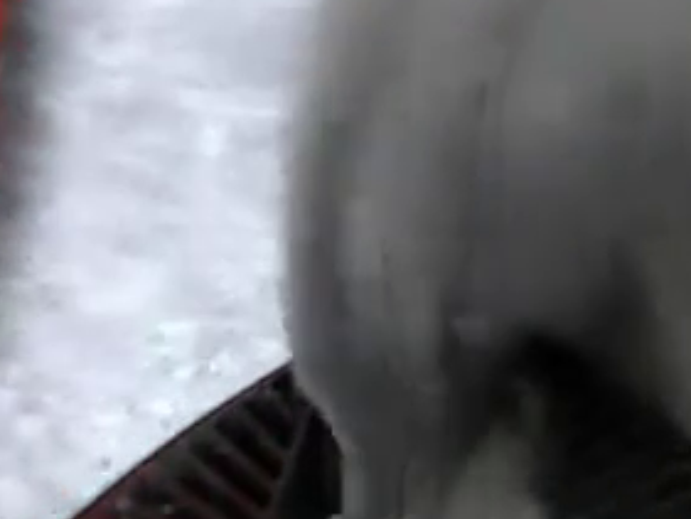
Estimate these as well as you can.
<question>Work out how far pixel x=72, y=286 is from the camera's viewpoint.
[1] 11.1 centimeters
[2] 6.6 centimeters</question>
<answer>1</answer>
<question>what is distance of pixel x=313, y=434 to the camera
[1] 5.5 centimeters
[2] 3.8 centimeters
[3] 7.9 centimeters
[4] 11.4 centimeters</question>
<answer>4</answer>
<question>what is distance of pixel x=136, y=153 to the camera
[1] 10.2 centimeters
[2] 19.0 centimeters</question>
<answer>1</answer>
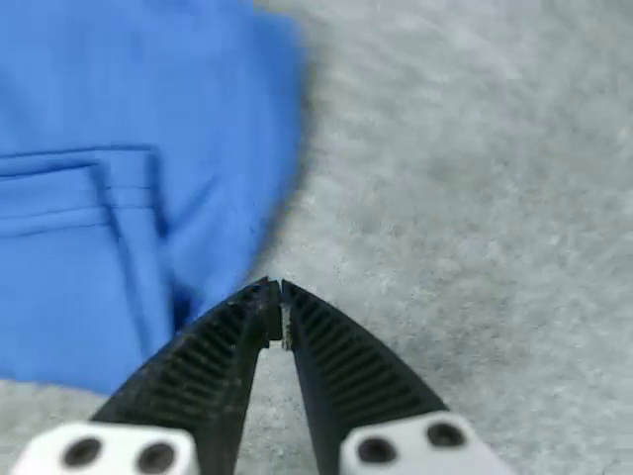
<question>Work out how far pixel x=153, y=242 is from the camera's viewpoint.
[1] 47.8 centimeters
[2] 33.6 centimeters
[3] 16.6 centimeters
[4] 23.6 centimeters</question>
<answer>3</answer>
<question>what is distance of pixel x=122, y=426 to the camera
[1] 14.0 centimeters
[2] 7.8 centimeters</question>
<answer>2</answer>
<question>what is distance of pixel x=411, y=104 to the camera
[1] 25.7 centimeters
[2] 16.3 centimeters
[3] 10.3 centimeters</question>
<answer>2</answer>
